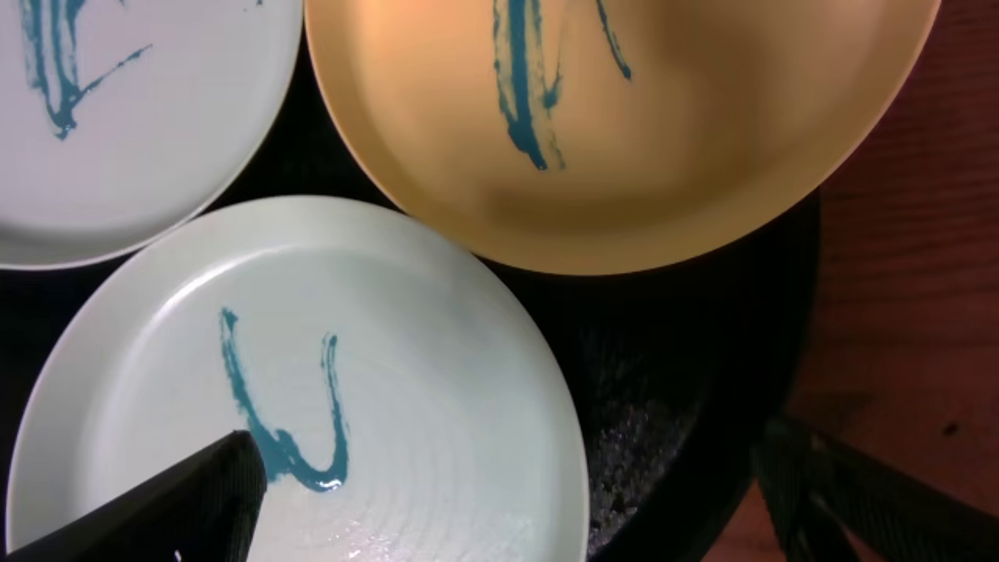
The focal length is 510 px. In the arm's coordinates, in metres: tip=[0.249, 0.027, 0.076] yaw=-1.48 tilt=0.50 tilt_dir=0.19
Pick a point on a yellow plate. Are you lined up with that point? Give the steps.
Yellow plate: at (656, 141)
Spot straight below the gripper: (507, 399)
Error right in the picture ≈ 0.048 m
Error up in the picture ≈ 0.084 m
Picture right, in the arm's axes = (cos(yaw), sin(yaw)) = (cos(-1.48), sin(-1.48)) = (0.091, -0.996)
Picture up, in the arm's axes = (-sin(yaw), cos(yaw)) = (0.996, 0.091)
Move = error right × picture right + error up × picture up = 0.048 × (0.091, -0.996) + 0.084 × (0.996, 0.091) = (0.088, -0.040) m
Target = tip + move = (0.249, 0.027) + (0.088, -0.040) = (0.337, -0.013) m
Distance to move = √(0.088² + (-0.040)²) = 0.097 m
Lined up (within 0.02 m)? 0.097 ≥ 0.02, so no
